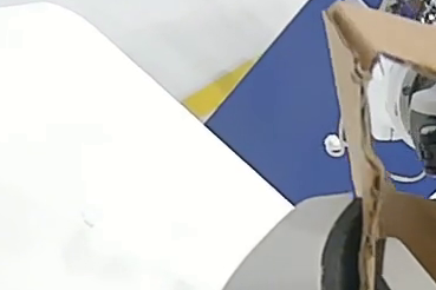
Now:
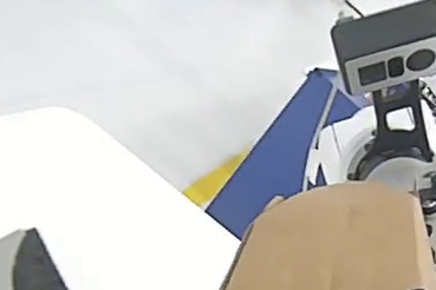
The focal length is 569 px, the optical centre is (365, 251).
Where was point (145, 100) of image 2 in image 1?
[130, 8]
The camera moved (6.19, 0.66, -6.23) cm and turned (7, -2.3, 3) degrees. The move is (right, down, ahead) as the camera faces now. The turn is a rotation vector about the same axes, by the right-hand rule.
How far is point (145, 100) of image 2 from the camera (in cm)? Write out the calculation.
In image 1: (130, 8)
Lens distortion: too large to triangulate
Depth ≈ 267.1 cm
